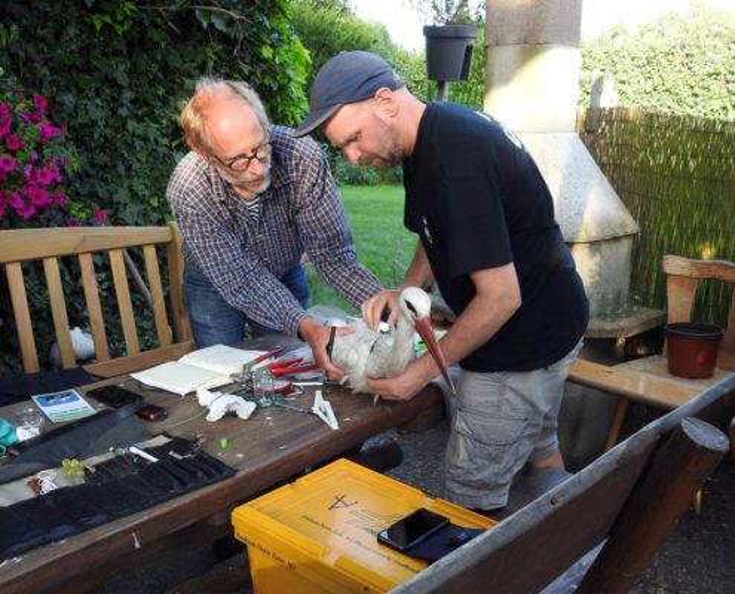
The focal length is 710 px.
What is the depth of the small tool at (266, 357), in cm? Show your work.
Edges: (242, 370), (283, 346)
Actual span across the line of sight ≈ 16.3 cm
Span in the image = sqrt((283 - 242)^2 + (370 - 346)^2) = 48 px
Distance = focal length * actual span / span in the image = 710 * 16.3 / 48 = 241.1 cm
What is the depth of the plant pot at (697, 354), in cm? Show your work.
Edges: (665, 335), (723, 335)
Actual span across the line of sight ≈ 28.1 cm
Span in the image = 723 - 665 = 58 px
Distance = focal length * actual span / span in the image = 710 * 28.1 / 58 = 344.0 cm
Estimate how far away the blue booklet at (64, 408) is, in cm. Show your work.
Edges: (32, 397), (96, 412)
Actual span across the line of sight ≈ 19.4 cm
Span in the image = sqrt((96 - 32)^2 + (412 - 397)^2) = 66 px
Distance = focal length * actual span / span in the image = 710 * 19.4 / 66 = 208.7 cm
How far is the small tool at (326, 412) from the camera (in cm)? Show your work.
Edges: (314, 393), (338, 428)
Actual span across the line of sight ≈ 12.2 cm
Span in the image = sqrt((338 - 314)^2 + (428 - 393)^2) = 42 px
Distance = focal length * actual span / span in the image = 710 * 12.2 / 42 = 206.2 cm
